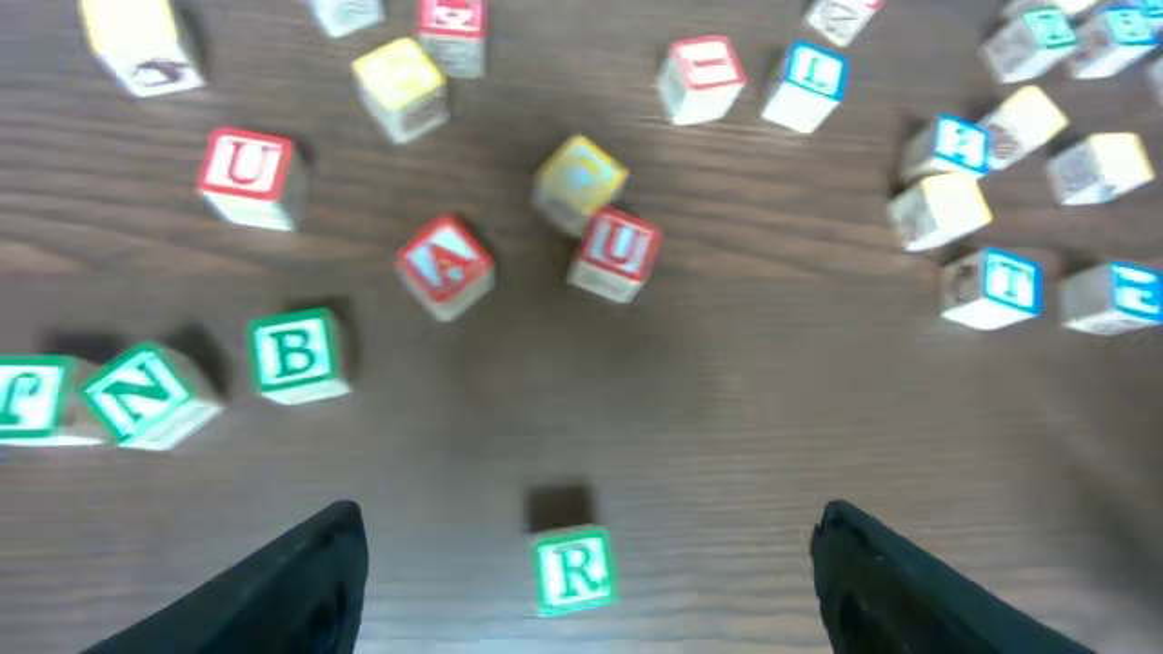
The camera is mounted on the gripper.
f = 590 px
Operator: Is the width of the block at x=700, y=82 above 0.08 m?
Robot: No
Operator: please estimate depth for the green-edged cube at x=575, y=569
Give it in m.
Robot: 0.226 m
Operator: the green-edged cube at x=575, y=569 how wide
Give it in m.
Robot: 0.031 m
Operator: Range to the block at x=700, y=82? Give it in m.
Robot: 0.297 m
